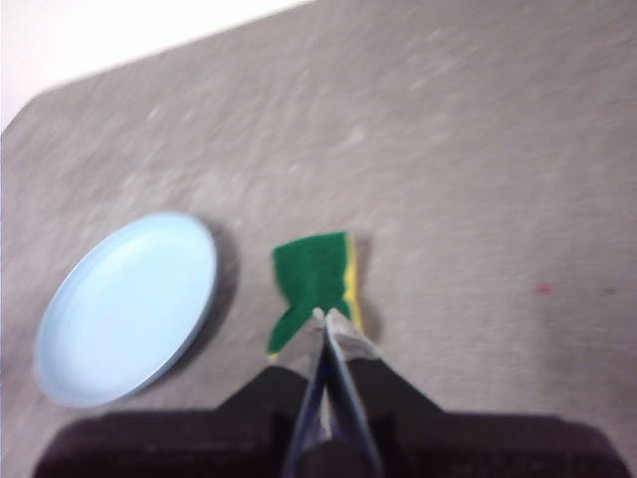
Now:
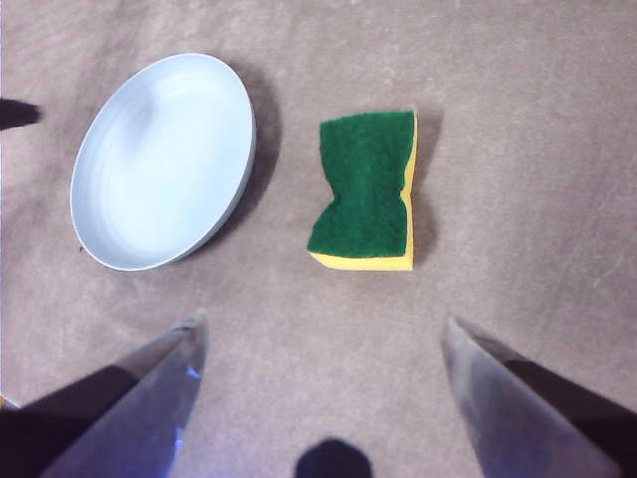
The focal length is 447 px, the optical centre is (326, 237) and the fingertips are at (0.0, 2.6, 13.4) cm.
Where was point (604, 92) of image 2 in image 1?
[488, 206]
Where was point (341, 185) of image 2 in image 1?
[294, 296]
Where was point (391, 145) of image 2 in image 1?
[332, 257]
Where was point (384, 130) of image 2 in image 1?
[325, 246]
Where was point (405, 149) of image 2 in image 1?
[344, 259]
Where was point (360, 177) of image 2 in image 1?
[309, 286]
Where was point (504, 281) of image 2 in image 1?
[442, 358]
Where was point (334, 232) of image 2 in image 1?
[291, 332]
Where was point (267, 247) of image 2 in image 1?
[230, 365]
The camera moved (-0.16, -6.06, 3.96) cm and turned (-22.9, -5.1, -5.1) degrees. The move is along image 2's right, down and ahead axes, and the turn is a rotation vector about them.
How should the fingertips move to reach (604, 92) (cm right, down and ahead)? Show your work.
Match in image 1: (488, 206)
Lens distortion: small
Without the rotation = (488, 206) rotated by (22.9, 5.1, 5.1) degrees = (568, 25)
Parallax in y = 25 − 92 = -67 px
Pixels from centre = 25 − 237 = -212 px
Depth = (focal length × move down − pixels from centre × move ahead) / parallax = (447 × (-6.06) − (-212) × 3.96) / (-67) = (-2708.82 − (-839.52)) / (-67) = -1869.3 / (-67) = 27.9 cm
Right of the camera ≈ 17.2 cm
Down from the camera ≈ -9.0 cm
Offset = (right, down, depth) − fingertips = (17.2, -9.0, 27.9) − (0.0, 2.6, 13.4) = (17.2, -11.6, 14.5) cm
Would the fingertips close on that exact spot? no
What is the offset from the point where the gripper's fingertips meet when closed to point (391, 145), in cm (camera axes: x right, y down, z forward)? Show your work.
Match in image 1: (332, 257)
Lens distortion: small
Without the rotation = (332, 257) rotated by (22.9, 5.1, 5.1) degrees = (381, 73)
Parallax in y = 73 − 145 = -72 px
Pixels from centre = 73 − 237 = -164 px
Depth = (focal length × move down − pixels from centre × move ahead) / parallax = (447 × (-6.06) − (-164) × 3.96) / (-72) = (-2708.82 − (-649.44)) / (-72) = -2059.38 / (-72) = 28.6 cm
Right of the camera = (x − centre x) × depth / focal length = (391 − 326) × 28.6 / 447 = 4.2 cm
Down from the camera = (y − centre y) × depth / focal length = (145 − 237) × 28.6 / 447 = -5.9 cm
Offset = (right, down, depth) − fingertips = (4.2, -5.9, 28.6) − (0.0, 2.6, 13.4) = (4.2, -8.5, 15.2) cm
Would the fingertips close on that exact spot? no
